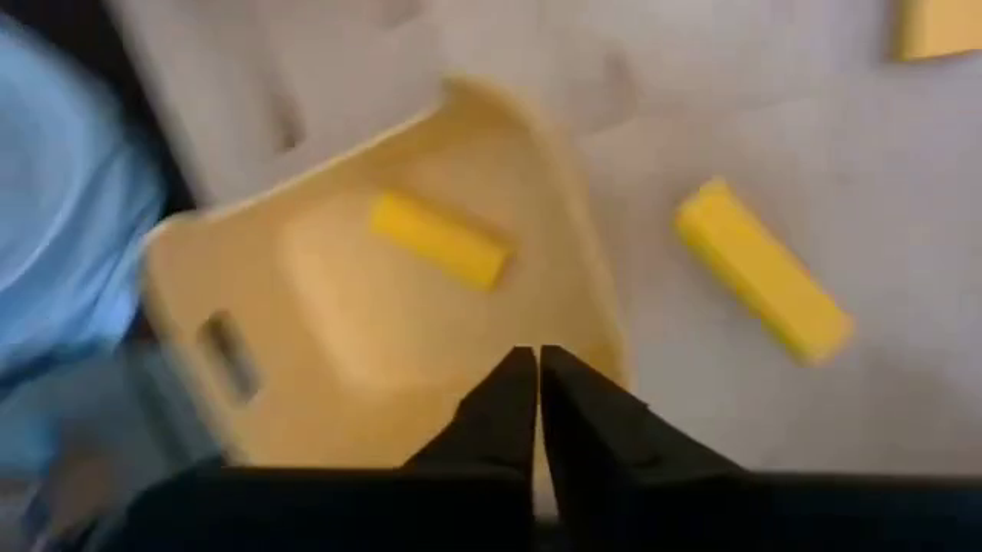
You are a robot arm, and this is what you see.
Is the strip of image to the left of the yellow tray at pixel (x=335, y=339) wider than the strip to its right?
no

Which direction, left or right, would you tug the yellow tray at pixel (x=335, y=339) to get it nearer the middle of the image?
right

Relative to the gripper in the camera image, which side does the small yellow wooden block at pixel (x=942, y=31) occupy, right or left?
right

